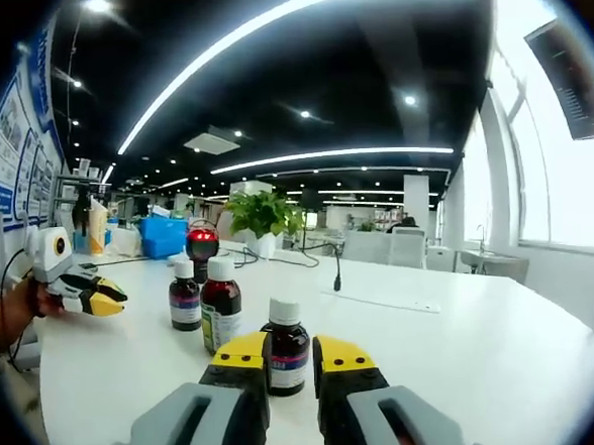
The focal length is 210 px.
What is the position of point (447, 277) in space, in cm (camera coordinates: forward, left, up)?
(65.1, -57.7, -20.6)

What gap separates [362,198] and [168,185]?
5327mm

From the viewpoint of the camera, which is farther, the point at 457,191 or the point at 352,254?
the point at 457,191

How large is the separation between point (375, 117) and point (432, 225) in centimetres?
375.3

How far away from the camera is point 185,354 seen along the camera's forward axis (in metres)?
0.192

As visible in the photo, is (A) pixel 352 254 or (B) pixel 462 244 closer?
(A) pixel 352 254

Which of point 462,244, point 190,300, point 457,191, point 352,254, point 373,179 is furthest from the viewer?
point 373,179

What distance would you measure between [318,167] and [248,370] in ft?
17.183

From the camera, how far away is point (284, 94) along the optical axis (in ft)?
8.987

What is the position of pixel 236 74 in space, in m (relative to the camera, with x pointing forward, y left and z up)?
(2.289, 0.809, 2.021)

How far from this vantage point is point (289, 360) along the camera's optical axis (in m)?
0.150

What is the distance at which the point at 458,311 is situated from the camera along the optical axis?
1.110 feet

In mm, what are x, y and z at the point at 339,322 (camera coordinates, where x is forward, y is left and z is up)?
(336, -75, -173)

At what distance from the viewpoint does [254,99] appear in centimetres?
287.4

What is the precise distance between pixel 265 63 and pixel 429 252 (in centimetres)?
320.4

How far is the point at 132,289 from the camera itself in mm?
351

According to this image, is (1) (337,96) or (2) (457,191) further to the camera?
(2) (457,191)

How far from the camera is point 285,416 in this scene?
123 mm

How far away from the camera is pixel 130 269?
476 mm

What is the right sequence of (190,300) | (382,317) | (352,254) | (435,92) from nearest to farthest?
1. (190,300)
2. (382,317)
3. (352,254)
4. (435,92)

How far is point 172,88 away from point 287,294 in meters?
3.056

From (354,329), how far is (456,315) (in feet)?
0.785

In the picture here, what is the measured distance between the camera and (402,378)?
16.8 centimetres
